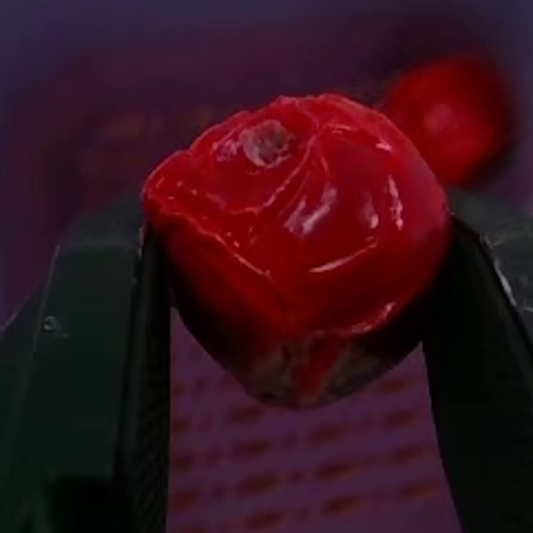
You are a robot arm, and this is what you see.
<question>Hey, how wide's the single red cherry at (297,239), in cm? Return JSON.</question>
<answer>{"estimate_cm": 3}</answer>
